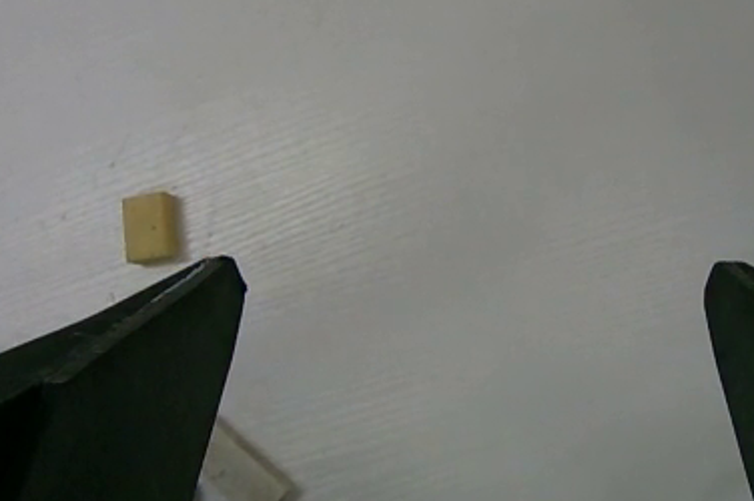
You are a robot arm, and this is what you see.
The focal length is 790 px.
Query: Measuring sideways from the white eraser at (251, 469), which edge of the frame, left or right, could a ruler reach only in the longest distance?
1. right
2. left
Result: 1. right
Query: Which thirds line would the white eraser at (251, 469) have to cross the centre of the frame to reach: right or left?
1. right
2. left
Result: 1. right
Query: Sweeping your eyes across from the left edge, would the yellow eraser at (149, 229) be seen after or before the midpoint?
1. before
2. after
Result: 1. before
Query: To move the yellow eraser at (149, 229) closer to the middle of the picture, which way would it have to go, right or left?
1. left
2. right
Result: 2. right
